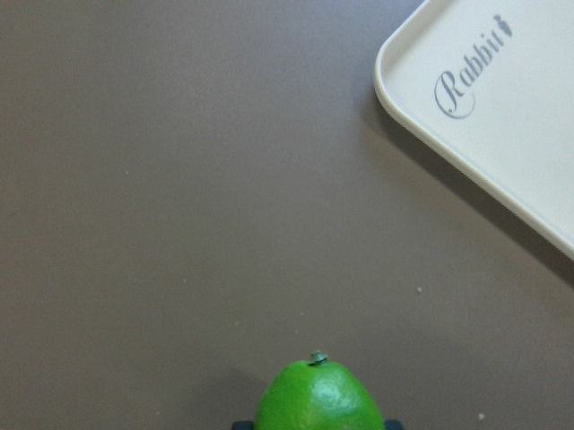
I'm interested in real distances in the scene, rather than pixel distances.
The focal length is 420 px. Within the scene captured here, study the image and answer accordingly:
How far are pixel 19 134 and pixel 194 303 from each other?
0.411 feet

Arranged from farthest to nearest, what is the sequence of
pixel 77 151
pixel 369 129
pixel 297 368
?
pixel 369 129 → pixel 77 151 → pixel 297 368

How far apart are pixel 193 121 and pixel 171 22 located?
0.07 meters

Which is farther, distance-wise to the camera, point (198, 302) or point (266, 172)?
point (266, 172)

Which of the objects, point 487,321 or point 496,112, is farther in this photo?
point 496,112

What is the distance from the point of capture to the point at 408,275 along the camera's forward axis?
0.21m

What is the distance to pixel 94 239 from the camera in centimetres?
19.9

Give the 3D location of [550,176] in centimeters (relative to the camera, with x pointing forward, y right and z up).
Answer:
(23.7, 15.0, 2.4)

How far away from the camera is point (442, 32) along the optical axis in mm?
260

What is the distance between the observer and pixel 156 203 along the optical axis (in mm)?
208

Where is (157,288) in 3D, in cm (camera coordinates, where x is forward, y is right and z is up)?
(19.6, -6.1, -3.3)

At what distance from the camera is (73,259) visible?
196 millimetres

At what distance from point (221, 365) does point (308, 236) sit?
7.4 cm

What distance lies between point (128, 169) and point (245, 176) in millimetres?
59

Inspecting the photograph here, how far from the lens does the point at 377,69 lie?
232 mm

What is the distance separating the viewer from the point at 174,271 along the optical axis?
0.653 ft

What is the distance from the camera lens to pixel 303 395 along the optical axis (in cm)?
14.2

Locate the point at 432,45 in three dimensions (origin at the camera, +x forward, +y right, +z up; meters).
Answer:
(0.256, 0.089, 0.106)

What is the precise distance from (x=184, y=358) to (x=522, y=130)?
225mm

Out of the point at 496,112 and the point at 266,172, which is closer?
the point at 266,172

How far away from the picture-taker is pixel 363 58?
25.0 centimetres

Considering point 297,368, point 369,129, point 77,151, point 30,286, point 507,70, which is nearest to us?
point 297,368

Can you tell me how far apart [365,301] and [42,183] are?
0.555ft
